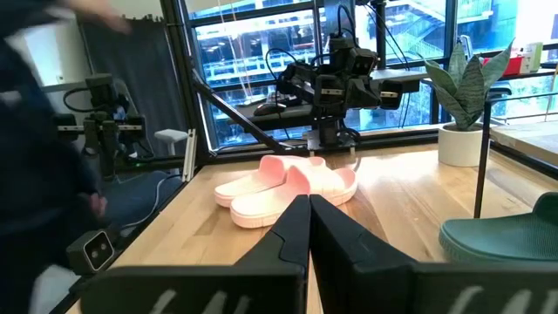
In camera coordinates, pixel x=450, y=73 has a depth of 0.582 meters.
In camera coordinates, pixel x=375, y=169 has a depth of 0.622 meters.
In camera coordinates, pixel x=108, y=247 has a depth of 0.409 meters.
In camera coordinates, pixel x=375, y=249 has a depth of 0.064 meters.
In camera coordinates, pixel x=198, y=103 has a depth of 0.751 meters.
